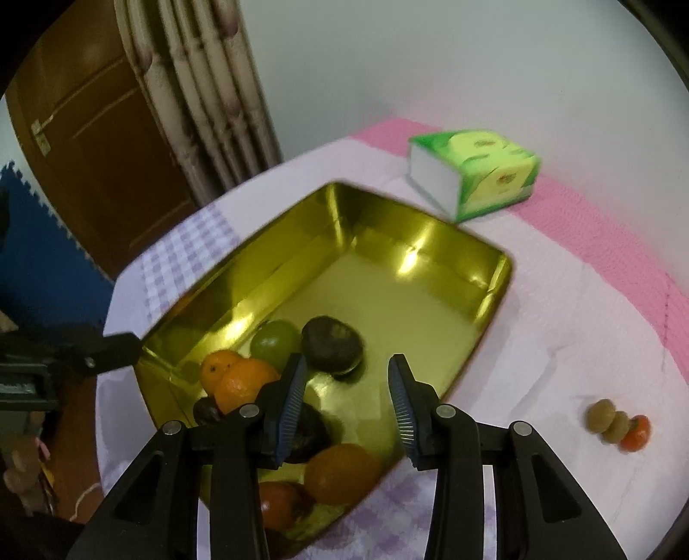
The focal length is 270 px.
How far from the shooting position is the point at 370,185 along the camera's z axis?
0.306 meters

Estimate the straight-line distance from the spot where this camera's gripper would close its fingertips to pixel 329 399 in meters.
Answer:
0.052

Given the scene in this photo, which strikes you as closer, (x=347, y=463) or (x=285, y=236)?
(x=347, y=463)

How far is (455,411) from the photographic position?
7.2 centimetres

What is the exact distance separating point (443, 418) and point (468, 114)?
47.1cm

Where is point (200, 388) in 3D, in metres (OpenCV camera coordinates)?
(-0.116, 0.077, 0.178)

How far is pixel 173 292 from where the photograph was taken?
0.243 meters

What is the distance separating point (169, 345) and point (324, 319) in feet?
0.423

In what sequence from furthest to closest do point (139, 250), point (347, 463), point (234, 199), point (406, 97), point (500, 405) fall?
point (139, 250) > point (406, 97) > point (234, 199) > point (500, 405) > point (347, 463)

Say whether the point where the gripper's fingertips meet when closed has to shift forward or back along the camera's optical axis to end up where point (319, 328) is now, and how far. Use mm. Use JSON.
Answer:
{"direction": "forward", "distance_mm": 32}

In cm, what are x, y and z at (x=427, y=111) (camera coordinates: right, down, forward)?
(15.5, -34.2, 40.1)

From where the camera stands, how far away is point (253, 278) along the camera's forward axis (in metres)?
0.217

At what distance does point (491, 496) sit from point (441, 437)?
0.115 meters

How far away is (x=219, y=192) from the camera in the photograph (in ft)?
3.194

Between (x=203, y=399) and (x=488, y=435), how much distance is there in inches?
6.24

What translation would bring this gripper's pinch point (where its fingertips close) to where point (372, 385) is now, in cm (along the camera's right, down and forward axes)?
(1.6, 2.6, 3.9)

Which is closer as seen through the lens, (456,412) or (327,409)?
(456,412)

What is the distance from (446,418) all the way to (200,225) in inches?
13.71

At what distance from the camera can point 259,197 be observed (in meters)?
0.322

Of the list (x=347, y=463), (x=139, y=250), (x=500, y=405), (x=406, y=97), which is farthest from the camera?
(x=139, y=250)

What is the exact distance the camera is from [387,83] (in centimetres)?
41.4

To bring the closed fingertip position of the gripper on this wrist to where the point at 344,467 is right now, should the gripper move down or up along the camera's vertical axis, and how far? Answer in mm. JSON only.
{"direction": "down", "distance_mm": 49}

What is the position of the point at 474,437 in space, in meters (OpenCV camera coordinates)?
(0.036, 0.041, 0.060)

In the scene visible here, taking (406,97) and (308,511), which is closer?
(308,511)

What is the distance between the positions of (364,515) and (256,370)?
0.365ft

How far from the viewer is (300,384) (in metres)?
0.105

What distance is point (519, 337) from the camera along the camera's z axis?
0.171 meters
